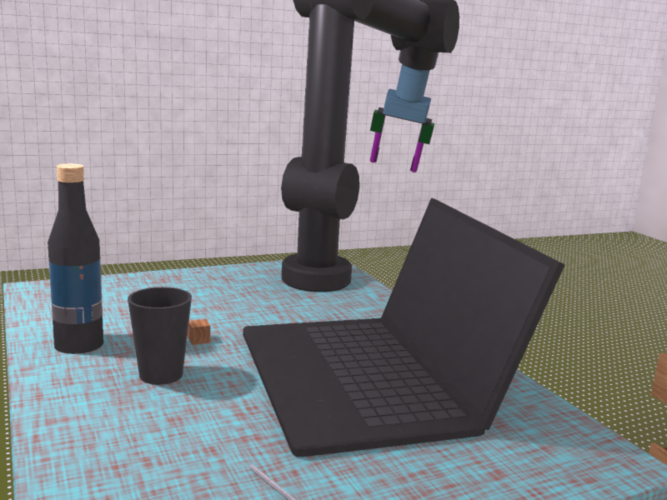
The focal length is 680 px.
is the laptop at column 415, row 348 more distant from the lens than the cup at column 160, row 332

yes

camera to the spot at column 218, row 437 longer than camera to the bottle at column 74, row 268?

no

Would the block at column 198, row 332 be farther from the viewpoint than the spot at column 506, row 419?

yes

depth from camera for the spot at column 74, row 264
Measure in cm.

about 82.3 centimetres

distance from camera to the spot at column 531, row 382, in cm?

about 84.9 centimetres

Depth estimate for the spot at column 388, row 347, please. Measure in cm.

about 89.3 centimetres

